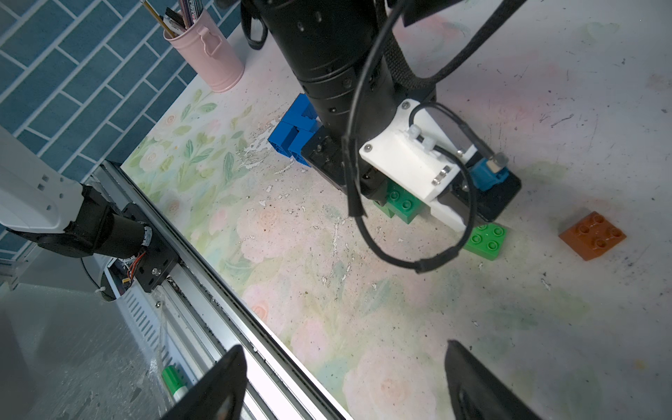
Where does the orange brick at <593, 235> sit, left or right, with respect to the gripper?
Right.
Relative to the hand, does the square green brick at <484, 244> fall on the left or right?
Right.
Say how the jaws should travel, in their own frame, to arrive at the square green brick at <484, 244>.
Right: 15.1 cm / down: 4.8 cm / forward: 15.1 cm.
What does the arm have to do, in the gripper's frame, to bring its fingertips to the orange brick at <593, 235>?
Right: 23.9 cm / down: 2.6 cm / forward: 13.2 cm.
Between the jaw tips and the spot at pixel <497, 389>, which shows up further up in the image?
The jaw tips.
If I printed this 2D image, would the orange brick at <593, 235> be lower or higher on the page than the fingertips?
Higher.
